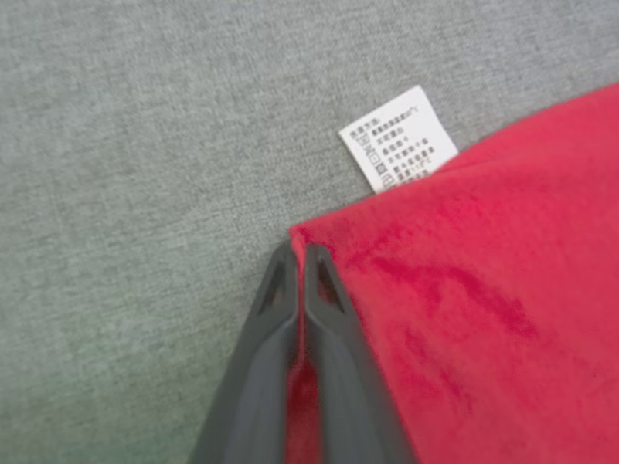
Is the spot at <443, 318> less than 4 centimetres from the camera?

No

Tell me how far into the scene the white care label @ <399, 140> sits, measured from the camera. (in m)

It's roughly 0.101 metres from the lens.

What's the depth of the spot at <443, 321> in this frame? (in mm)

96 millimetres or so.

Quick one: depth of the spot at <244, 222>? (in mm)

It's 96 millimetres away.

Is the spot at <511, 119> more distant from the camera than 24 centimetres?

No

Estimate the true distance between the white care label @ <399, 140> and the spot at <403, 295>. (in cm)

It's about 4.1 centimetres.

